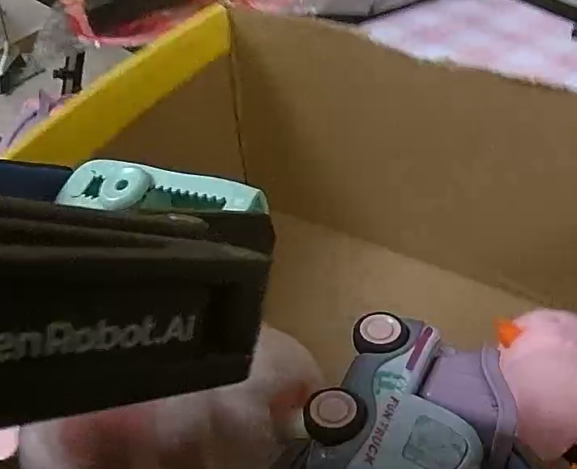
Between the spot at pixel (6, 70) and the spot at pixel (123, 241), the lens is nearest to the spot at pixel (123, 241).
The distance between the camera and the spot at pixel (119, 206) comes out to 16 centimeters.
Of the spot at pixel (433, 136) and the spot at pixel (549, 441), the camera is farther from the spot at pixel (433, 136).
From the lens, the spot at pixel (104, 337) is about 7 centimeters away.
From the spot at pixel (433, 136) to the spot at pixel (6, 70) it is 233 centimeters.
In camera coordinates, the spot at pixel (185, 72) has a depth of 26 centimeters.
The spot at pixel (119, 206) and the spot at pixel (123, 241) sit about 9 centimeters from each other.
